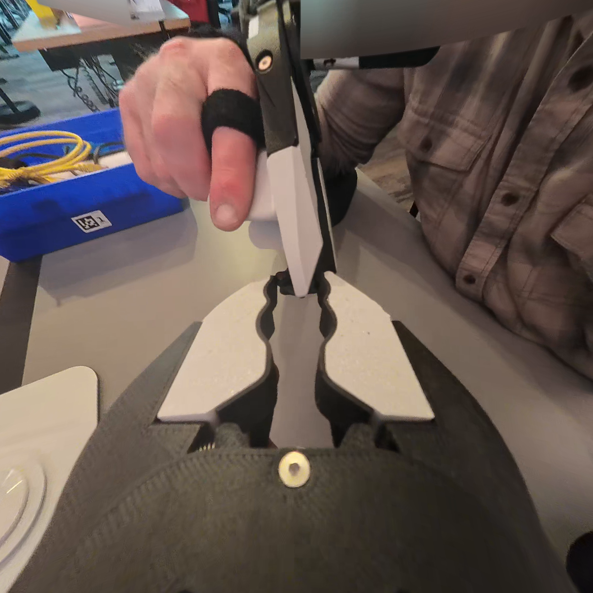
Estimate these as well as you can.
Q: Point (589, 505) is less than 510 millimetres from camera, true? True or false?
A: True.
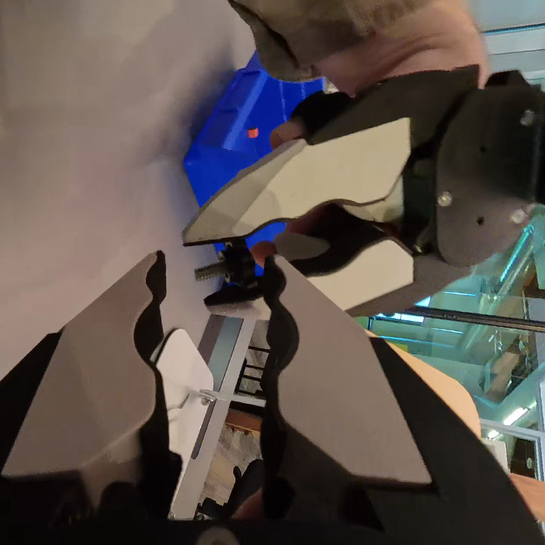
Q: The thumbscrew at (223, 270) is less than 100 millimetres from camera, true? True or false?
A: False.
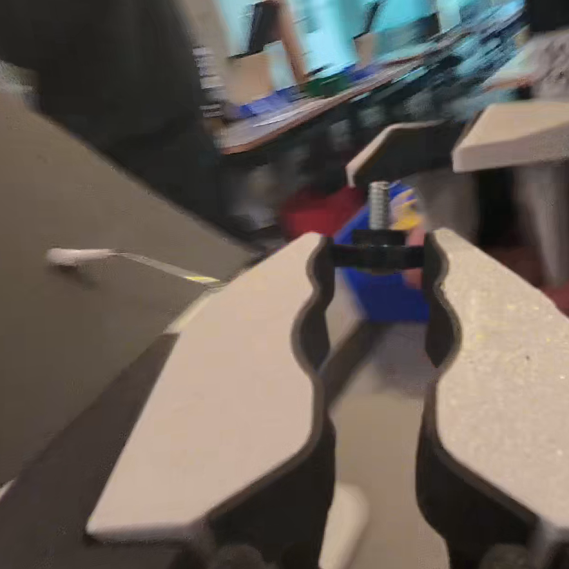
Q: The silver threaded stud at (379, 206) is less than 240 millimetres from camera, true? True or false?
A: True.
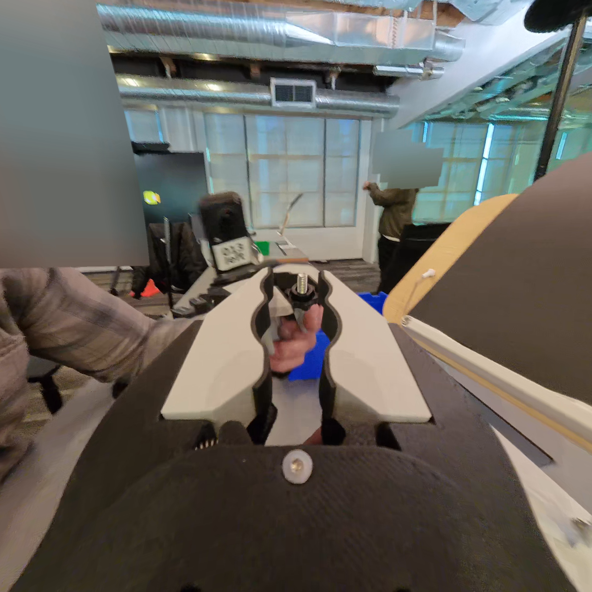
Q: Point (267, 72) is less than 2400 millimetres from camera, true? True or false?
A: False.
